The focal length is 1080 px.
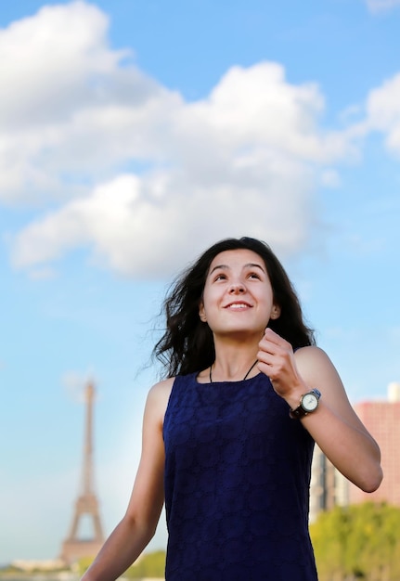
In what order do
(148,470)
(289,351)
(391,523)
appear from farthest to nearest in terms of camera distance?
1. (391,523)
2. (148,470)
3. (289,351)

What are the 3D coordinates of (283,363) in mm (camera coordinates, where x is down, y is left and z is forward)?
(210, -241, 3125)

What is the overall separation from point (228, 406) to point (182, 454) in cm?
22

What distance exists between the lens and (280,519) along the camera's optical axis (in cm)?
334

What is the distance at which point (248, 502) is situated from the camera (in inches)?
132

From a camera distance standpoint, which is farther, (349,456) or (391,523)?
(391,523)

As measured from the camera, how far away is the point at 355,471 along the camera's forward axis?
3236mm

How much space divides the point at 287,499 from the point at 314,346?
0.57 meters

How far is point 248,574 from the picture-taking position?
3.25m

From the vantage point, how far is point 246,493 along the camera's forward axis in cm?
336

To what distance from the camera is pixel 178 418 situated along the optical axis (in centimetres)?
364

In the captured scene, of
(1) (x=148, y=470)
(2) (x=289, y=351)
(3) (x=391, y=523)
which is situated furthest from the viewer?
(3) (x=391, y=523)

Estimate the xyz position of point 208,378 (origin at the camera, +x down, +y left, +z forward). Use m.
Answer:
(0.31, -0.03, 3.82)

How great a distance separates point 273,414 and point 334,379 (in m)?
0.24

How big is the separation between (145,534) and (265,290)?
3.13ft

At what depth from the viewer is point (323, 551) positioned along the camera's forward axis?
175 ft

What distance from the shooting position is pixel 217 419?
11.6 feet

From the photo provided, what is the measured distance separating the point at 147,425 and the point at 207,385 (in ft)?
1.07

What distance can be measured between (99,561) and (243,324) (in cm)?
93

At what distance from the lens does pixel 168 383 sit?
3.92 metres

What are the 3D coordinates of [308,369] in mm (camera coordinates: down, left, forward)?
(258, -353, 3527)

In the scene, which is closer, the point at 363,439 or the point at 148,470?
the point at 363,439
